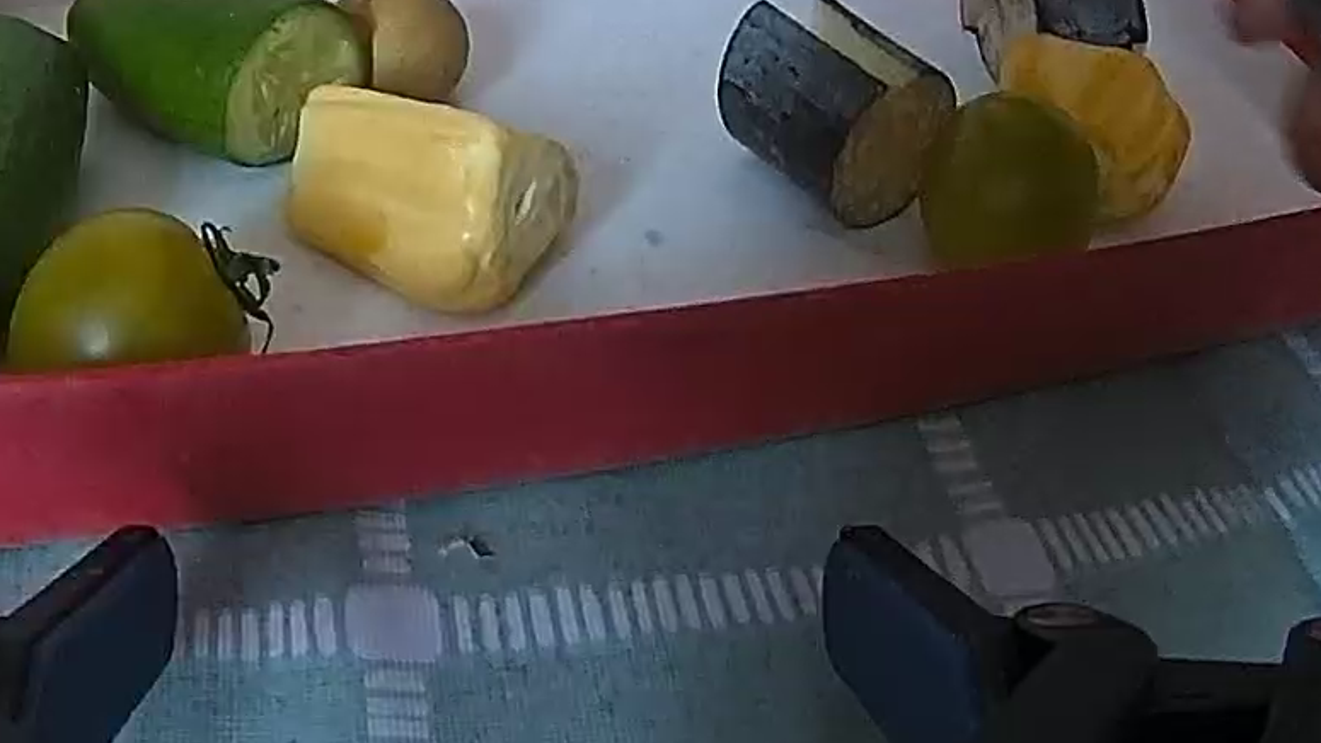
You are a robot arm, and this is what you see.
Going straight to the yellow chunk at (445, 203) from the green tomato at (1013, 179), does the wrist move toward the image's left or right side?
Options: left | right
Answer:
left
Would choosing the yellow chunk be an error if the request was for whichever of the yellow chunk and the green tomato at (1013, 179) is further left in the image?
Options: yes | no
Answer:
no
